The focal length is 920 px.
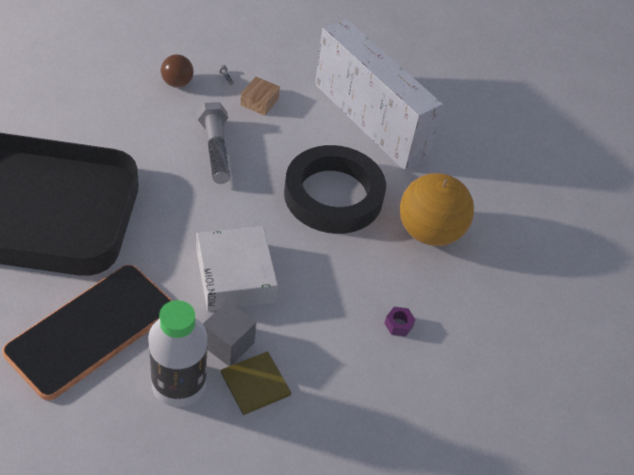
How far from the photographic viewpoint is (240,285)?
906 mm

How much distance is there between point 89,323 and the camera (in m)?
0.885

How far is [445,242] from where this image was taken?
974mm

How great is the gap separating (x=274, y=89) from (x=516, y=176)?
1.001 feet

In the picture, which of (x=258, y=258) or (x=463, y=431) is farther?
(x=258, y=258)

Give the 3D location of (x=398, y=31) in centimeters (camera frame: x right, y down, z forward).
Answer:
(10.9, -27.5, 123.6)

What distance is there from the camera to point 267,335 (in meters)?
0.908

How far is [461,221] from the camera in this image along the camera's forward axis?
95.9 centimetres

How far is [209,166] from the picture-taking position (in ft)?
3.426

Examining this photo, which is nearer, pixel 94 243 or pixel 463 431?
pixel 463 431

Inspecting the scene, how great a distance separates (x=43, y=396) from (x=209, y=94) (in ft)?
1.459

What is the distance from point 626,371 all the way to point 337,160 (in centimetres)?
38.0

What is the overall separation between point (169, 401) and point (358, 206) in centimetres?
30.0

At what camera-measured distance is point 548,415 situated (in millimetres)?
884

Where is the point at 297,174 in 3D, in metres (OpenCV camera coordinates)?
(-0.021, -0.069, 1.017)

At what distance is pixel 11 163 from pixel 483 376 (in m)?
0.555

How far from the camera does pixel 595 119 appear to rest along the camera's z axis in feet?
3.815

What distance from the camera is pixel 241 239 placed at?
942mm

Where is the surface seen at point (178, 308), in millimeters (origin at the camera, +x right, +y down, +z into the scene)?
(-117, 60, 781)

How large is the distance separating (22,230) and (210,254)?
0.670 ft
